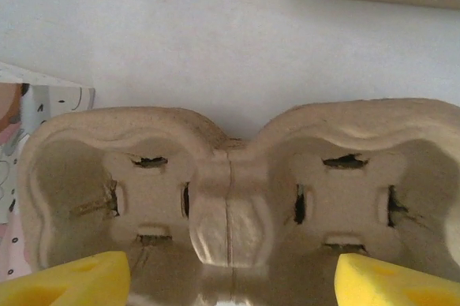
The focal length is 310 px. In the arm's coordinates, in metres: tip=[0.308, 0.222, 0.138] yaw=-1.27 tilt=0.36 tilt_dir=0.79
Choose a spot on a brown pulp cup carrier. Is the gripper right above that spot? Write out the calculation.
Brown pulp cup carrier: pixel (218, 217)
Spot straight below the gripper: (247, 222)
Gap right in the picture ≈ -0.013 m
Gap up in the picture ≈ 0.001 m
Picture right, in the arm's axes = (cos(yaw), sin(yaw)) = (cos(-1.27), sin(-1.27)) = (0.296, -0.955)
Picture up, in the arm's axes = (-sin(yaw), cos(yaw)) = (0.955, 0.296)
Move = gap right × picture right + gap up × picture up = -0.013 × (0.296, -0.955) + 0.001 × (0.955, 0.296) = (-0.003, 0.013) m
Target = tip + move = (0.308, 0.222) + (-0.003, 0.013) = (0.305, 0.235) m
Distance to move = √((-0.003)² + 0.013²) = 0.013 m
Lined up (within 0.02 m)? 0.013 < 0.02, so yes
